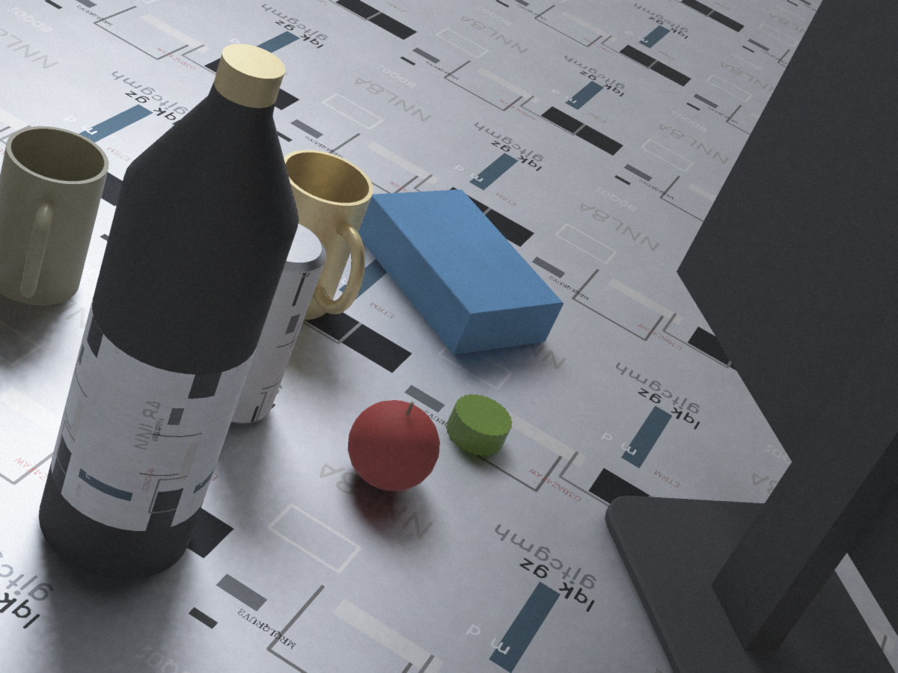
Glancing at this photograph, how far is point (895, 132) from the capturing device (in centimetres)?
89.1

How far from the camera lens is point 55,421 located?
35.37 inches

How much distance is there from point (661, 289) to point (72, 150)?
0.54 meters

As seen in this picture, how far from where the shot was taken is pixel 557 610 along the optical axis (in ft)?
3.02

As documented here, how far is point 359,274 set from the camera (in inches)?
39.77

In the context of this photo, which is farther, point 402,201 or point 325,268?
point 402,201

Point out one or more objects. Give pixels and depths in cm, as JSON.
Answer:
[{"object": "cap", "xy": [479, 425], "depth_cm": 100.8}, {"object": "mug", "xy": [47, 212], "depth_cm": 91.4}]

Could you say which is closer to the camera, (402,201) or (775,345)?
(775,345)

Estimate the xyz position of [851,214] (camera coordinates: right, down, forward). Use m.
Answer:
(0.254, -0.077, 0.921)

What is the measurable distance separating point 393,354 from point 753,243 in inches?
10.64

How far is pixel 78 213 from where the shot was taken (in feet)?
3.10

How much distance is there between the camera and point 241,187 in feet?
2.25

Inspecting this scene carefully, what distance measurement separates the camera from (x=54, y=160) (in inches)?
38.59

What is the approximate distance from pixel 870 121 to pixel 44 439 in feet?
1.79

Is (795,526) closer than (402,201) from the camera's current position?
Yes

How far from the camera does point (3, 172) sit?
935mm

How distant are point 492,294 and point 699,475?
20.5cm

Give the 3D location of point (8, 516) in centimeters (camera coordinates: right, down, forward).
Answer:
(-24.9, 10.2, 82.7)
